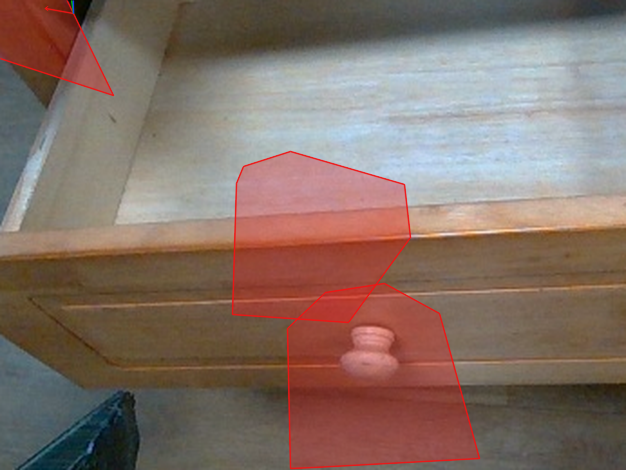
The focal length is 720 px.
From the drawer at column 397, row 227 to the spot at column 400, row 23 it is 9.9 in.
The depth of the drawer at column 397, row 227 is 9.6 in.
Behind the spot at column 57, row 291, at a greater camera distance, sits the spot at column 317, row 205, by 3.6 in.
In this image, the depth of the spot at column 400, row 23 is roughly 18.0 in.
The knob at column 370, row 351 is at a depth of 11.8 in.
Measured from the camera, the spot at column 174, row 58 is 19.2 in away.
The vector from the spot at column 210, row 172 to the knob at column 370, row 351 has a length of 6.9 in.
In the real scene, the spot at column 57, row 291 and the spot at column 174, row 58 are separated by 9.0 in, point to point.
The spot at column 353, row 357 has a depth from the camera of 11.5 in.
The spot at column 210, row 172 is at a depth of 16.8 in.
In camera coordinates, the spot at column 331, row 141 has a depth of 16.5 in.
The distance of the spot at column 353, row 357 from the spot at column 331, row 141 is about 6.4 in.
